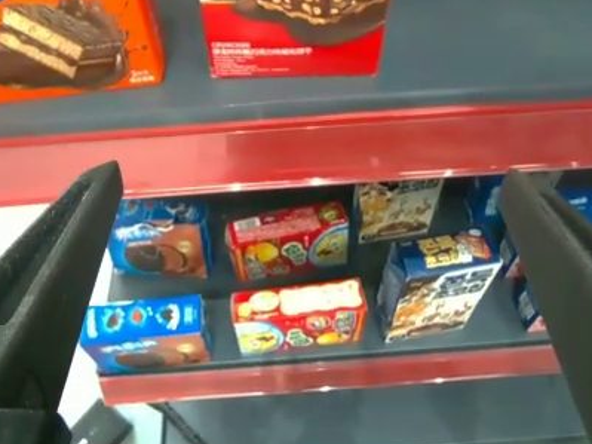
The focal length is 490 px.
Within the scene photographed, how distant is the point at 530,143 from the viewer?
11.04 inches

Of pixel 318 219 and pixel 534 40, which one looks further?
pixel 318 219

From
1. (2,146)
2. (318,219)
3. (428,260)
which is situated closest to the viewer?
(2,146)

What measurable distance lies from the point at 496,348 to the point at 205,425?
574 mm

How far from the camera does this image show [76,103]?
266 millimetres

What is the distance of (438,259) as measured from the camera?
49.8 centimetres

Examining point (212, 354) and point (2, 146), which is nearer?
point (2, 146)

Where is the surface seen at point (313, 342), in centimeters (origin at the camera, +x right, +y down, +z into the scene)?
(2.1, 14.4, 58.9)

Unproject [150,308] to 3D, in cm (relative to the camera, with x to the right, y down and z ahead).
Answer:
(-16.2, 9.6, 53.8)

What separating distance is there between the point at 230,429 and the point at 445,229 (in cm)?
56.7

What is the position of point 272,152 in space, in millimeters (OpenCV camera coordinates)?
(-13, -39, 271)

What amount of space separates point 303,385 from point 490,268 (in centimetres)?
26.5

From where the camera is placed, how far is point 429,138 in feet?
0.900

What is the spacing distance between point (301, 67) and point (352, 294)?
333 mm

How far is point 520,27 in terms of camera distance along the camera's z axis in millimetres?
304

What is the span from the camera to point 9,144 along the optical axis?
25.8cm

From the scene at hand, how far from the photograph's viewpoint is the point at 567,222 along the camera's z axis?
0.105 m

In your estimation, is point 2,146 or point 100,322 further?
point 100,322

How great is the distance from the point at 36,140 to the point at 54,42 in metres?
0.054

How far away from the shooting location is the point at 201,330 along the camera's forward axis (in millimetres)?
527

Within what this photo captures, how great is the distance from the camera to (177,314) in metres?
0.534

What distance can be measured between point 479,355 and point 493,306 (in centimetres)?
6.6

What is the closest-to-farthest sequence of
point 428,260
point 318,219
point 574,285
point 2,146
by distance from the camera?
point 574,285, point 2,146, point 428,260, point 318,219
